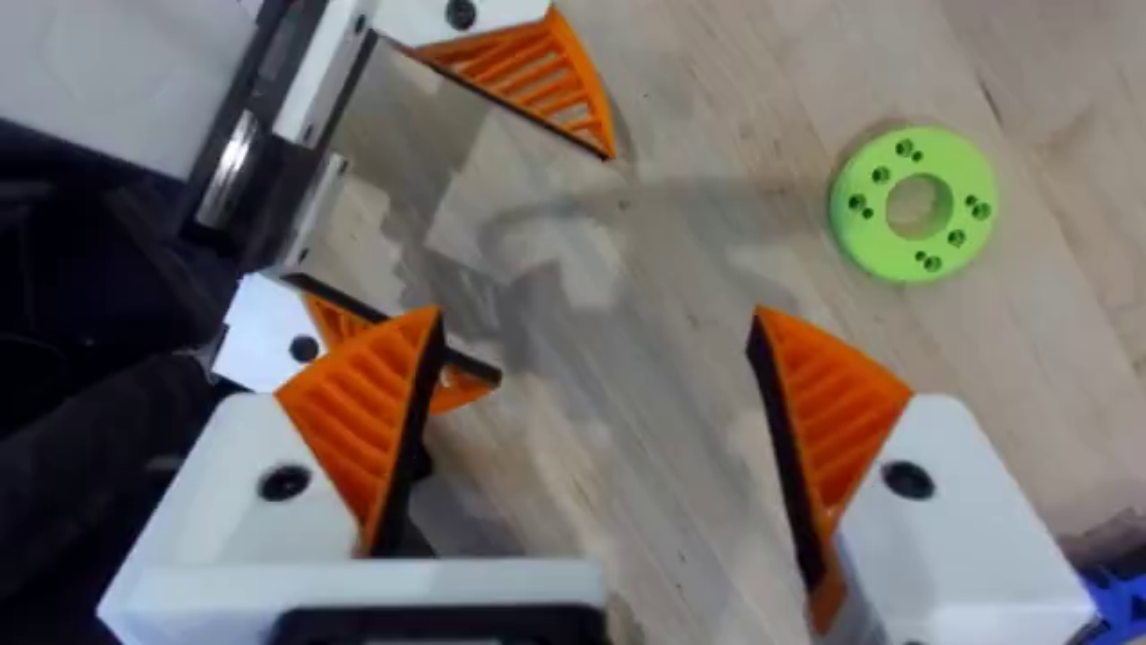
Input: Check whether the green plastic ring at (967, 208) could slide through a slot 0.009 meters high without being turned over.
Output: no
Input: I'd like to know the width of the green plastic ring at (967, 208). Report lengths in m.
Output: 0.092 meters
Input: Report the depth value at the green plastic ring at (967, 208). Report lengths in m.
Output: 0.372 meters
